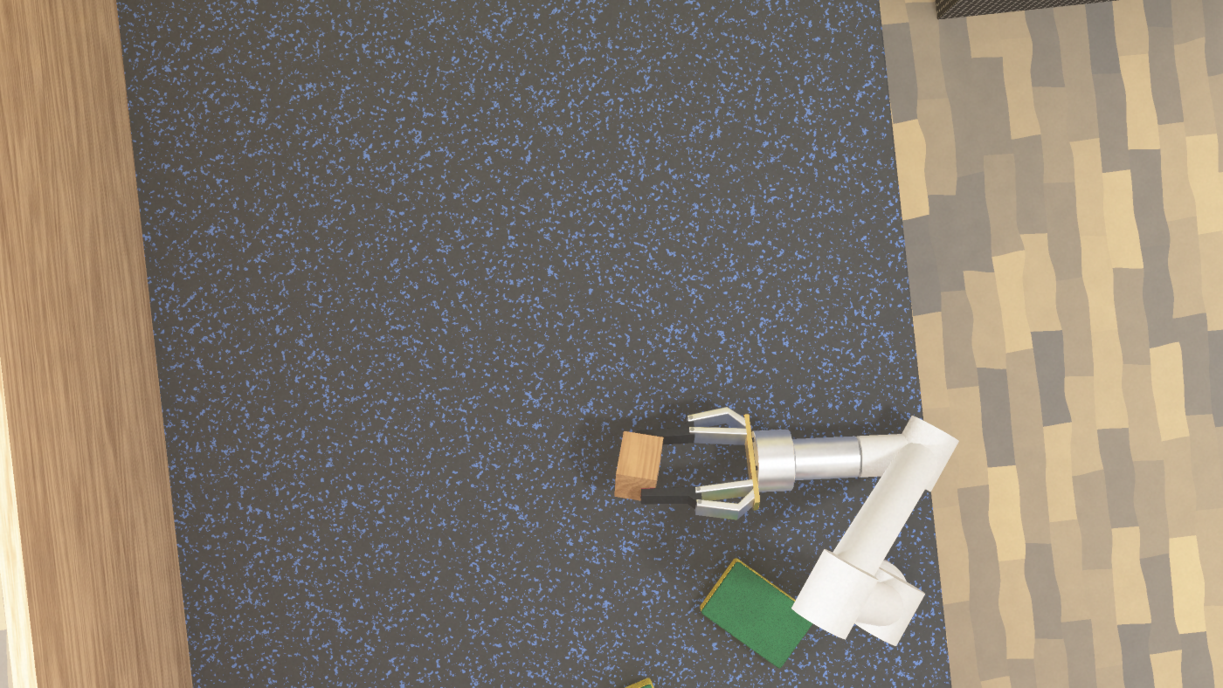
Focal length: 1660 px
The sponge near <756, 613> sits 1.9 m from the camera.
In the comparison between the spot at pixel <938, 522> and the block near <638, 464>, the closer to the camera is the block near <638, 464>.
The spot at pixel <742, 511> appears at a camera distance of 1.8 m.
The straight-line distance between the spot at pixel <438, 347> and the block near <638, 464> is 0.3 m.
